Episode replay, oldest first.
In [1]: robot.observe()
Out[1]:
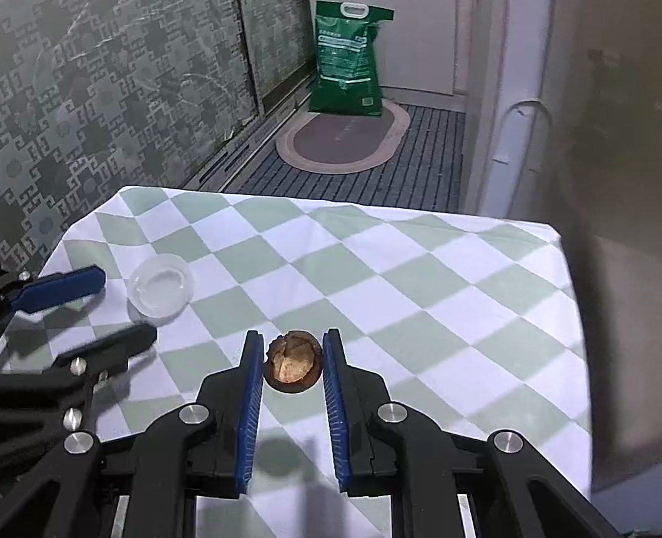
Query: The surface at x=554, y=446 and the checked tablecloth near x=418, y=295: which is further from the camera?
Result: The checked tablecloth near x=418, y=295.
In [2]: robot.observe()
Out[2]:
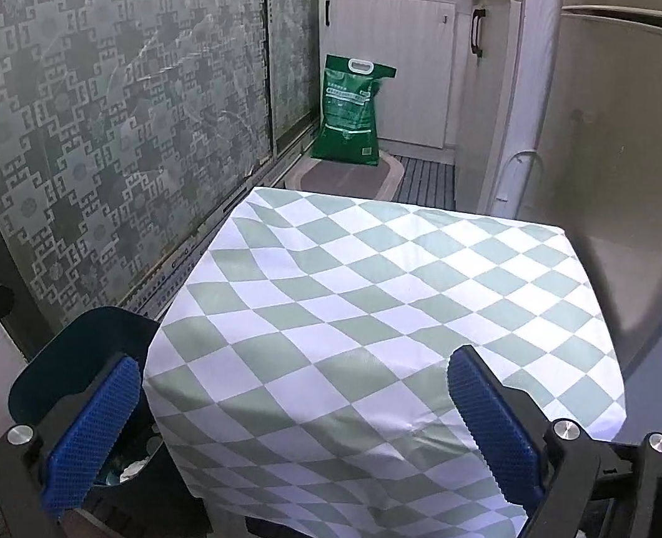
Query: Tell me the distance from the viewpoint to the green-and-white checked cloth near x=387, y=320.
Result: 251 millimetres.
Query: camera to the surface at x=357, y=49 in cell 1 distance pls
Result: 1172 millimetres.
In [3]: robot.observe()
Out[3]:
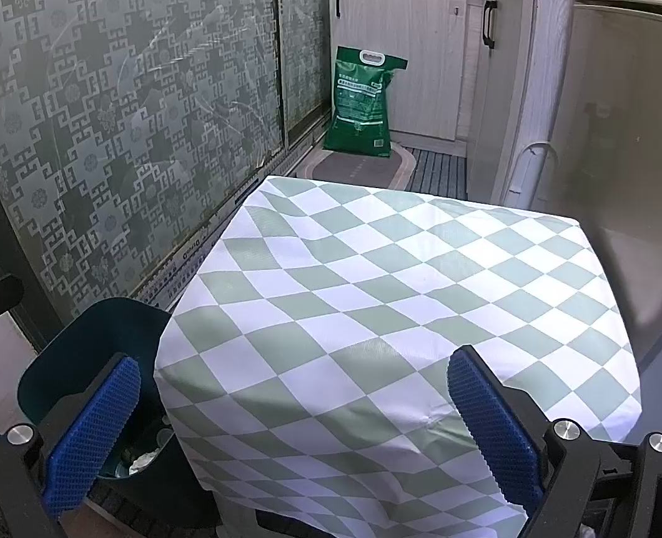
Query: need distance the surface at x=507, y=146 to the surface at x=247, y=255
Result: 535 millimetres.
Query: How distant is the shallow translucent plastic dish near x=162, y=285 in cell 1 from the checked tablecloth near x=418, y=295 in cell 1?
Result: 147 millimetres.
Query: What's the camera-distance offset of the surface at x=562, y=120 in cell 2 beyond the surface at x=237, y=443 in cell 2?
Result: 198 millimetres.
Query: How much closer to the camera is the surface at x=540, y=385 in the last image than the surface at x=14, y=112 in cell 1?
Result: 189 millimetres.
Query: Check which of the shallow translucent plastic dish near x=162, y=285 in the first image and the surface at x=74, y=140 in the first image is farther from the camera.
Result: The surface at x=74, y=140 in the first image.
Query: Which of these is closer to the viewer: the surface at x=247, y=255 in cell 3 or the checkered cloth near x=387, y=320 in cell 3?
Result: The checkered cloth near x=387, y=320 in cell 3.
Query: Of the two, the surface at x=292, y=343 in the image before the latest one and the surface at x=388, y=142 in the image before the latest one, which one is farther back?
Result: The surface at x=388, y=142 in the image before the latest one.
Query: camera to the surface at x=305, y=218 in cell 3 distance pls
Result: 329 millimetres.
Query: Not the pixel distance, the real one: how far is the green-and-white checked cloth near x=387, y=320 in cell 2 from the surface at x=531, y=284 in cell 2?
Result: 128 millimetres.
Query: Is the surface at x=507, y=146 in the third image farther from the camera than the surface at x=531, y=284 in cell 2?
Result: Yes.
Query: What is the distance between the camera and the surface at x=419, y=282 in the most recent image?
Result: 275 millimetres.
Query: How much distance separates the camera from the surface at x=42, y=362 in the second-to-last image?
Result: 385 millimetres.
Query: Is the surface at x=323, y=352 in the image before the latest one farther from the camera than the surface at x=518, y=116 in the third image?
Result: No.
